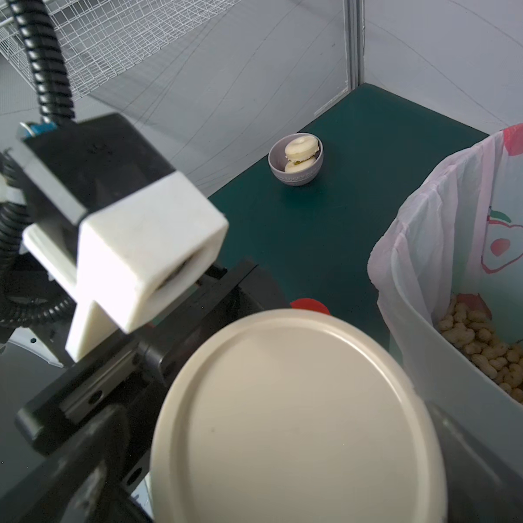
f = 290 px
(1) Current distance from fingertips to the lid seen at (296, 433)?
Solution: 19 mm from the fingertips.
